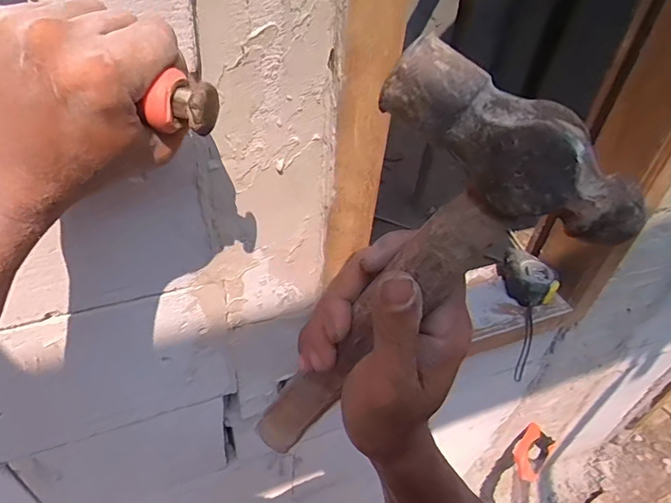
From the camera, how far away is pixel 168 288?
1.412 ft

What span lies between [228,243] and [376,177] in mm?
143

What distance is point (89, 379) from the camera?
477mm

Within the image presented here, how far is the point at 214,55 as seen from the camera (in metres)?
0.31

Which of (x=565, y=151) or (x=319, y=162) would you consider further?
(x=319, y=162)

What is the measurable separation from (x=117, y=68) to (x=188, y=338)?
1.078ft

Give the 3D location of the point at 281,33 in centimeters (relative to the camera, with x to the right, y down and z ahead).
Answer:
(-3.7, -14.8, 32.2)

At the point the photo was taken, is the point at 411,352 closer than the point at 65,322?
Yes

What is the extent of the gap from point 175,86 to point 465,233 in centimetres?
15.4

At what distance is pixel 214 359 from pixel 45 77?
374mm

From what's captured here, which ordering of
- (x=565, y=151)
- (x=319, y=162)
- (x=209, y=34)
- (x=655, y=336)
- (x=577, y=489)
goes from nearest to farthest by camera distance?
(x=565, y=151) < (x=209, y=34) < (x=319, y=162) < (x=655, y=336) < (x=577, y=489)

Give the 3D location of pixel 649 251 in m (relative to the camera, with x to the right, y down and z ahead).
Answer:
(0.461, 0.000, 0.697)

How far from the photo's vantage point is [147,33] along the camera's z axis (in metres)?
0.22

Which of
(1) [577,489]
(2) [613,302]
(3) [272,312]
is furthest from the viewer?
(1) [577,489]

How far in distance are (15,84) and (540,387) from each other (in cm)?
99.6

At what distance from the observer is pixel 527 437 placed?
1118 millimetres

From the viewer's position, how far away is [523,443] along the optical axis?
3.692 ft

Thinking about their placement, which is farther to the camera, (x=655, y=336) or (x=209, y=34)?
(x=655, y=336)

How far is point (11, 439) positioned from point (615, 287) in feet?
2.75

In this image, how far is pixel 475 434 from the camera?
3.429 ft

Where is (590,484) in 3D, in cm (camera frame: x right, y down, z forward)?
(76.4, 70.1, 142.6)

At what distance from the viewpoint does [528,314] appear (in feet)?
2.34

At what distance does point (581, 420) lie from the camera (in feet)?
4.00
